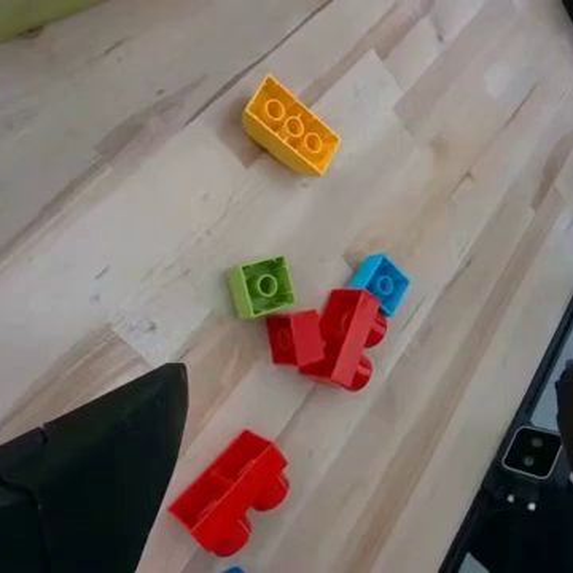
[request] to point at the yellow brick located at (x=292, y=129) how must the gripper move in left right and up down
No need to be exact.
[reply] 31 mm to the left and 40 mm up.
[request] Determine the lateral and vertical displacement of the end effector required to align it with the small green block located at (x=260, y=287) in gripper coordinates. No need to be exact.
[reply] 49 mm to the left and 50 mm down.
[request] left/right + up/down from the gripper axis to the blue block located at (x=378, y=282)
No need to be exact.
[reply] 27 mm to the right and 59 mm down.
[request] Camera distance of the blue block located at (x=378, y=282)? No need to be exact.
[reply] ~352 mm.
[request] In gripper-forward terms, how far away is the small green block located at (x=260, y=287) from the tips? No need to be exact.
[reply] ~202 mm.
